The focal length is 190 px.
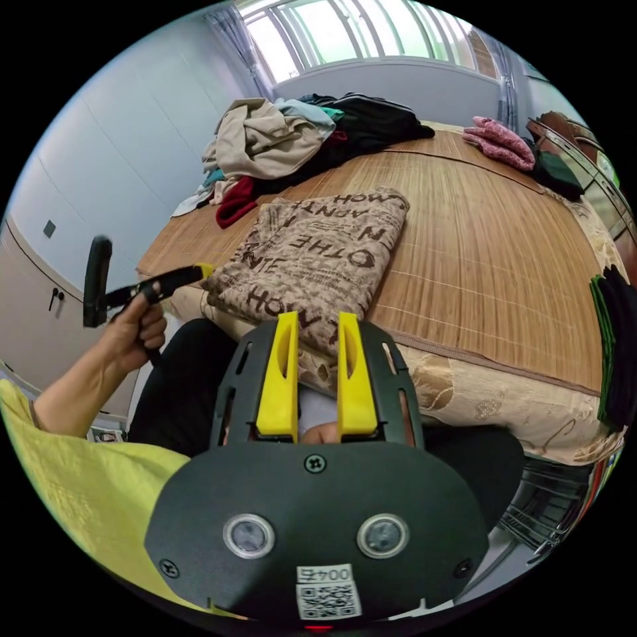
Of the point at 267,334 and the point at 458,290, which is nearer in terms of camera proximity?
the point at 267,334

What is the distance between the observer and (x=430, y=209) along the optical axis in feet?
1.102

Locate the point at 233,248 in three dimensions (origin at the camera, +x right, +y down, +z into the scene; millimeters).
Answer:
(-229, -206, 444)

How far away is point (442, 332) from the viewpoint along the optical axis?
0.233 metres

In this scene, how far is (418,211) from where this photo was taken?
0.340m

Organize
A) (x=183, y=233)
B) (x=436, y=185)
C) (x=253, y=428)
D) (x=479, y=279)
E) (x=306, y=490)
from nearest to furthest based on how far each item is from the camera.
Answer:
(x=306, y=490) < (x=253, y=428) < (x=479, y=279) < (x=436, y=185) < (x=183, y=233)

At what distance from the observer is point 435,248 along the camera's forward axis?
290 millimetres

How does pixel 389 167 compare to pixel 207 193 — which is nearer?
pixel 389 167

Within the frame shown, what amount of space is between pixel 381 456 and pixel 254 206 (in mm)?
664

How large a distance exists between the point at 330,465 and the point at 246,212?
0.654 m

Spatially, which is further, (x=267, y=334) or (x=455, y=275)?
(x=455, y=275)

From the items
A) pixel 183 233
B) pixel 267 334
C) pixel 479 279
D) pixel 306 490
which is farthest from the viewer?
pixel 183 233

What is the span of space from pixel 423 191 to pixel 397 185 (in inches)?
2.91

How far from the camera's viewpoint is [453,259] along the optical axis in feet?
0.894

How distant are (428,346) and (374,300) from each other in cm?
10.5

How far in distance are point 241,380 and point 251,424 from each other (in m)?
0.021

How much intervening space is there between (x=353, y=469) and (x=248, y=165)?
2.335 ft

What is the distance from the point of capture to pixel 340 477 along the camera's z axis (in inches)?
1.63

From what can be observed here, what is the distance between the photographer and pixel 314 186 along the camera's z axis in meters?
0.480

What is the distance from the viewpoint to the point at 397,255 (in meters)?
0.300

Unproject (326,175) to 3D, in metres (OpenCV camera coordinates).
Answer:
(0.026, -0.498, 0.500)

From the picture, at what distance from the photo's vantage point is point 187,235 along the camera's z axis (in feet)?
1.892

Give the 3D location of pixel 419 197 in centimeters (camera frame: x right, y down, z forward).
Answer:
(25.4, -32.2, 36.1)
